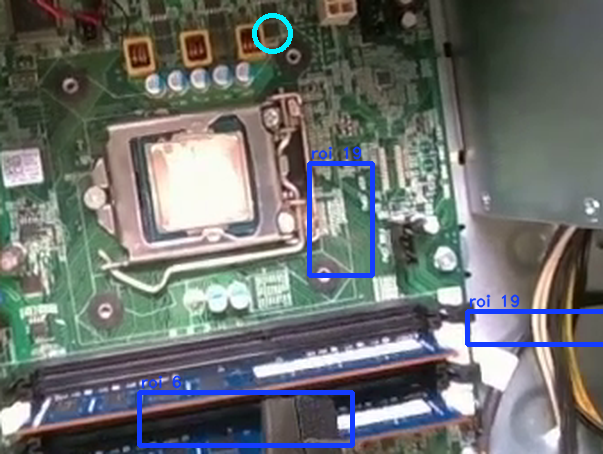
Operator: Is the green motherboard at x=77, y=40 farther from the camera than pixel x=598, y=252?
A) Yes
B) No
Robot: B
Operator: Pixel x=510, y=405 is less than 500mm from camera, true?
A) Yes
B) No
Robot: A
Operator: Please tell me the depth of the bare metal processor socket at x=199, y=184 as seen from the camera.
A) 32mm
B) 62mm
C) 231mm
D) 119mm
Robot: C
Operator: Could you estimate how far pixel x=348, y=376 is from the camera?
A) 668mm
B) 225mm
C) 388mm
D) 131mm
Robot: B
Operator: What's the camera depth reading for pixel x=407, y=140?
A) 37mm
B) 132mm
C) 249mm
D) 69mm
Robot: C
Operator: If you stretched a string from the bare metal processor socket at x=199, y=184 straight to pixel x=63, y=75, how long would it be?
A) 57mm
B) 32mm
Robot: A
